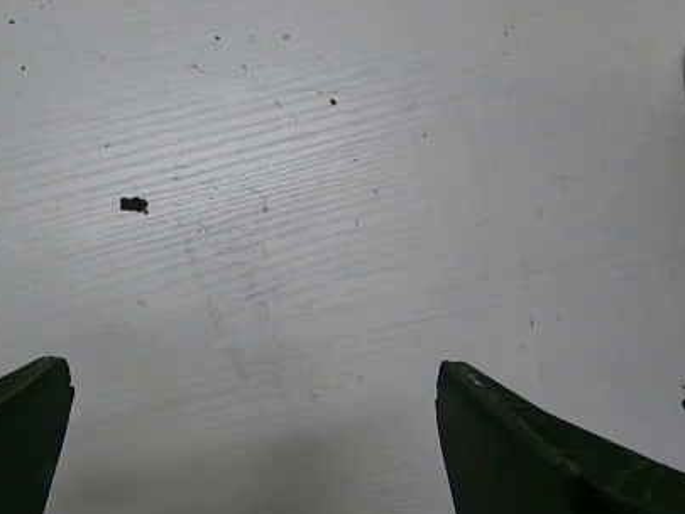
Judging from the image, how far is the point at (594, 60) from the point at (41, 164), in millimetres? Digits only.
223
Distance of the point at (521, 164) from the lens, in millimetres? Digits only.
275
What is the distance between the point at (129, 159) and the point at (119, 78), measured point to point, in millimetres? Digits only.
31
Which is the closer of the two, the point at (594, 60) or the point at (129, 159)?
point at (129, 159)
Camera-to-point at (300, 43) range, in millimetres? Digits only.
262
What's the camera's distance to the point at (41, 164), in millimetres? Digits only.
238
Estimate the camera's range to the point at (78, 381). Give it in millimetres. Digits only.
233
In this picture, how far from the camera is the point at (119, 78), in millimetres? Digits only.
247
